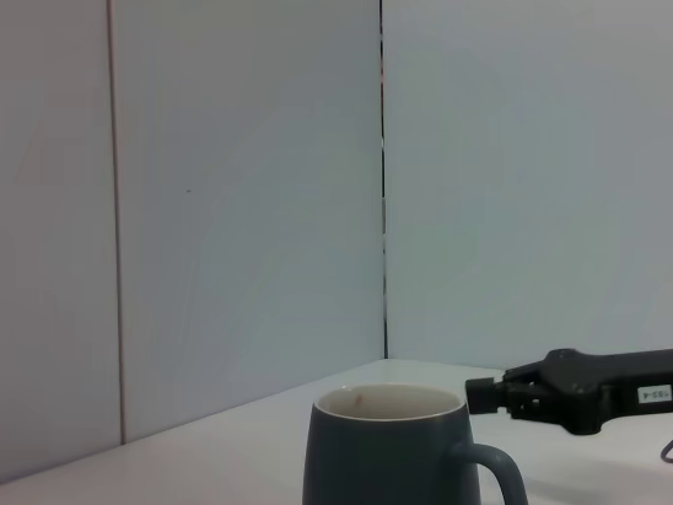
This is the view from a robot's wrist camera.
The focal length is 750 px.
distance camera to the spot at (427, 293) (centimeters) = 90.7
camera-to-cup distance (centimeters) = 32.4
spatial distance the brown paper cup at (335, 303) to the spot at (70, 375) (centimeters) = No brown paper cup visible.
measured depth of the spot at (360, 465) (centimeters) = 32.7
